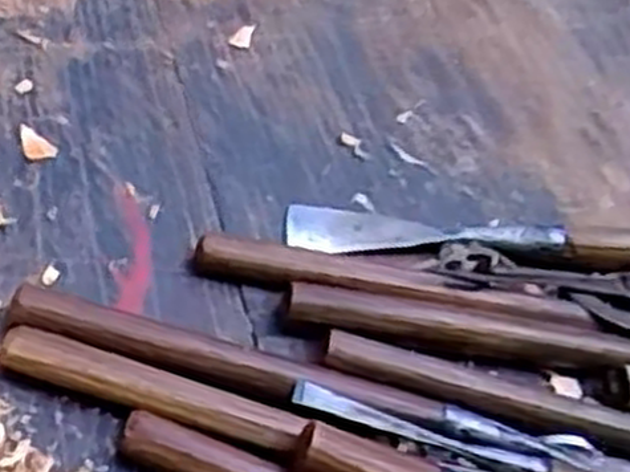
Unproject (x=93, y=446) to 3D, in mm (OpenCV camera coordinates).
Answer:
(-76, 73, 349)

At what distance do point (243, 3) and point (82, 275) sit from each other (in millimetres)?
174

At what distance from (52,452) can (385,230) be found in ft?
0.54

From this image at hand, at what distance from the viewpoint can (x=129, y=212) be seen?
0.41 metres

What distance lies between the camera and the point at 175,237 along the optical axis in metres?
0.41

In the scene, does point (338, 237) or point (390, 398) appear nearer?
point (390, 398)

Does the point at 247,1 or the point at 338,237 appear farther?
the point at 247,1

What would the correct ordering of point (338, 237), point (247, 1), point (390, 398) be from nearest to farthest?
point (390, 398) → point (338, 237) → point (247, 1)

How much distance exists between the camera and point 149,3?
491mm

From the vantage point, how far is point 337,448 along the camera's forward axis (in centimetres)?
34.2

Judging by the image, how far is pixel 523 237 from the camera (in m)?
0.43

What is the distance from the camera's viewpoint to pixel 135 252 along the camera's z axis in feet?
1.32

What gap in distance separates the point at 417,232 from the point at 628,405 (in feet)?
0.32

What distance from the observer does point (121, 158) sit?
0.43 meters

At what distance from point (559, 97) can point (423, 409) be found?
185 mm

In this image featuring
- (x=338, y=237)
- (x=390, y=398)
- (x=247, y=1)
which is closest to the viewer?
(x=390, y=398)

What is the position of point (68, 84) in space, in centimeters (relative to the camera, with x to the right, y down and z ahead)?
(-10.9, -6.8, 45.0)

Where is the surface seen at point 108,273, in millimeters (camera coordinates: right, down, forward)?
(-80, 15, 395)

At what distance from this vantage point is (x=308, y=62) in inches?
19.07

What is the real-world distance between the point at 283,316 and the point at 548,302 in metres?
0.10

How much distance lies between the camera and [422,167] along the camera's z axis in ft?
1.51

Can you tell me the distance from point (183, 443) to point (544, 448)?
0.415ft
